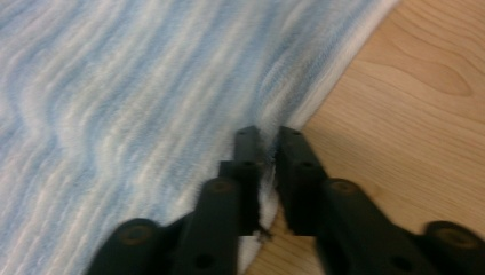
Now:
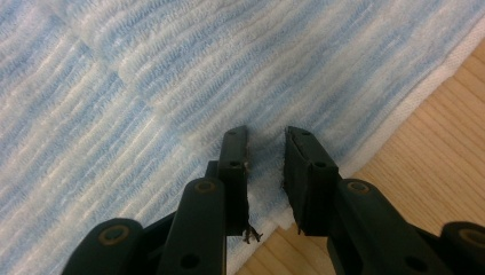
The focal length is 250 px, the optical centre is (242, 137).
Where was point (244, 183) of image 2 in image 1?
on the gripper
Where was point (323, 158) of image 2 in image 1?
on the gripper
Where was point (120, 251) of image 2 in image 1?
on the gripper
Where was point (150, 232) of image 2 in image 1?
on the gripper
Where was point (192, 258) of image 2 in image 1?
on the gripper
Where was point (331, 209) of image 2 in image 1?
on the gripper
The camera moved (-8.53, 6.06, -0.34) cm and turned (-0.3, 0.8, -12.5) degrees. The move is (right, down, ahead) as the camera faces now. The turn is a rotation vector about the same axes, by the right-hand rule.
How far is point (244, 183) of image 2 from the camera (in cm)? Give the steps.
In image 1: it moves with the camera, so can't triangulate
Depth by eye ~ 7.5 cm
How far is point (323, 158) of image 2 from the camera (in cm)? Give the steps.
In image 1: it moves with the camera, so can't triangulate
Depth by eye ~ 7.7 cm
